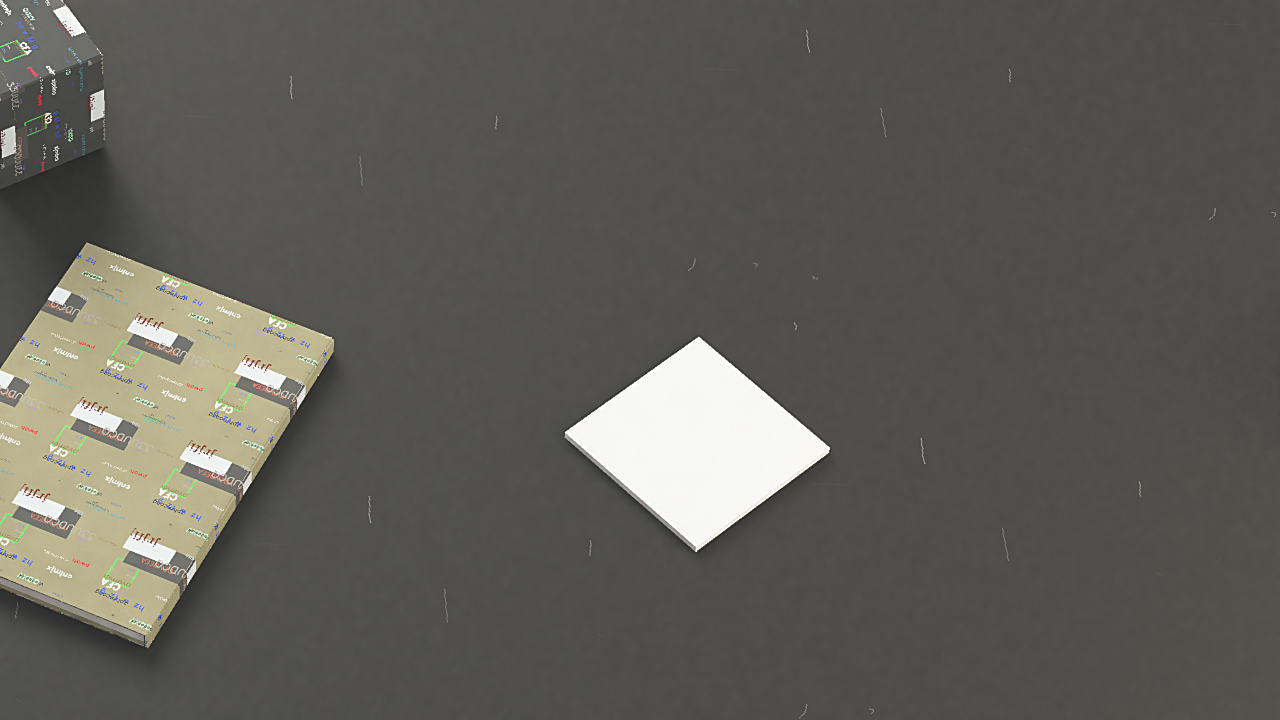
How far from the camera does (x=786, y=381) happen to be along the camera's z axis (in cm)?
236.9

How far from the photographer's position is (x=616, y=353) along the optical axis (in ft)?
7.783

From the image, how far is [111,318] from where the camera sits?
234.9 cm

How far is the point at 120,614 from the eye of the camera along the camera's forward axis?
2.234 m

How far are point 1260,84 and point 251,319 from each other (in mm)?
583

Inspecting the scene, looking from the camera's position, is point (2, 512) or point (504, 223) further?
point (504, 223)

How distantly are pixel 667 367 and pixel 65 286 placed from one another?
313 mm

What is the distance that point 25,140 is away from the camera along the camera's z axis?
2.393 m

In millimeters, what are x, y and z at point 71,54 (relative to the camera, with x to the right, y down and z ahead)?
(-295, -159, 2376)

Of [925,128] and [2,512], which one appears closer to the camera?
[2,512]

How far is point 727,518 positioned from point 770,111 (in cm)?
28.1

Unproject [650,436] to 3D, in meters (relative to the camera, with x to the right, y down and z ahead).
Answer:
(0.005, 0.039, 2.335)

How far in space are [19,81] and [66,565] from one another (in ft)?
0.893

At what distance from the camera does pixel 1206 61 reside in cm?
253.2

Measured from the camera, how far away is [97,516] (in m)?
2.270

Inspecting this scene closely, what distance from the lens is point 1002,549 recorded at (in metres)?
2.311
